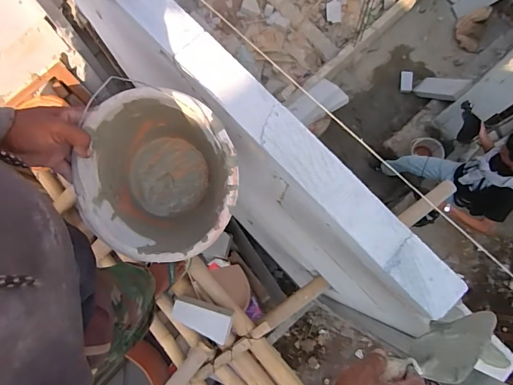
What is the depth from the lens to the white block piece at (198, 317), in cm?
126.2
